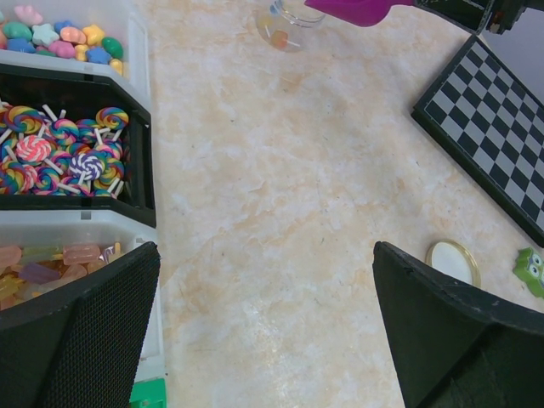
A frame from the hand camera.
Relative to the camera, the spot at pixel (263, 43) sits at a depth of 51.2 centimetres.
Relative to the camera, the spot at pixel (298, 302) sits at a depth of 38.6 centimetres.
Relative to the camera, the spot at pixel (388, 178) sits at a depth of 51.0 centimetres.
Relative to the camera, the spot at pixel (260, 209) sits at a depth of 40.9 centimetres.
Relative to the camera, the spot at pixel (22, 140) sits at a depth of 29.5 centimetres.
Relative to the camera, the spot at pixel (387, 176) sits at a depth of 50.9 centimetres.
